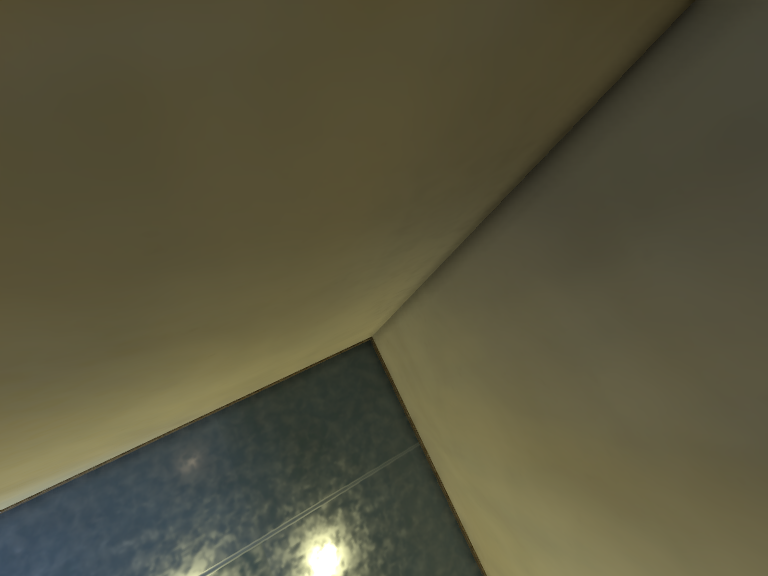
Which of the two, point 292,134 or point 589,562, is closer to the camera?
point 292,134

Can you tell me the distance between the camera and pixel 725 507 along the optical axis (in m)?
0.37

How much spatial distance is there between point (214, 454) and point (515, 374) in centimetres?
121.0

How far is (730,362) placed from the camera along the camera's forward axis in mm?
317

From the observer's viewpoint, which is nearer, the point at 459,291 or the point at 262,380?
the point at 459,291

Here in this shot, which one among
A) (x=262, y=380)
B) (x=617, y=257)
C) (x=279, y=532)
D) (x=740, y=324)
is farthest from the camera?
(x=279, y=532)

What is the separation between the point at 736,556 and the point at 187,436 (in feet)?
4.90

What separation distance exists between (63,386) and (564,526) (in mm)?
864

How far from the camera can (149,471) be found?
1243 mm

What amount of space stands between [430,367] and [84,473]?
124.8 centimetres

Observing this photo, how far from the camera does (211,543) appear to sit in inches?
47.84

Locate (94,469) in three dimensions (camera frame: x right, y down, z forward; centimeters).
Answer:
(-102.4, 64.2, 120.3)

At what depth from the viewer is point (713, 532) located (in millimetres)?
398

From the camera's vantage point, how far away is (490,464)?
35.27 inches

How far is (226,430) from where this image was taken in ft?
4.38

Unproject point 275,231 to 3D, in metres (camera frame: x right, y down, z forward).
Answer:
(-0.088, -0.046, 0.277)

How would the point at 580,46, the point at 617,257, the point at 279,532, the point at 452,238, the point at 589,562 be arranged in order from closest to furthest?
the point at 580,46, the point at 617,257, the point at 452,238, the point at 589,562, the point at 279,532

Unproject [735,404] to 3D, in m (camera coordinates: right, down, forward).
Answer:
(0.337, 0.112, 0.326)

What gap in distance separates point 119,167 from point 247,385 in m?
1.05

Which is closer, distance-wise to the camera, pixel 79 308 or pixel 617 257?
pixel 79 308

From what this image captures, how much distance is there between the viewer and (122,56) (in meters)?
0.12

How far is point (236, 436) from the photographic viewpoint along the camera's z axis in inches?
52.52

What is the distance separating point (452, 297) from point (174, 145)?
0.64m
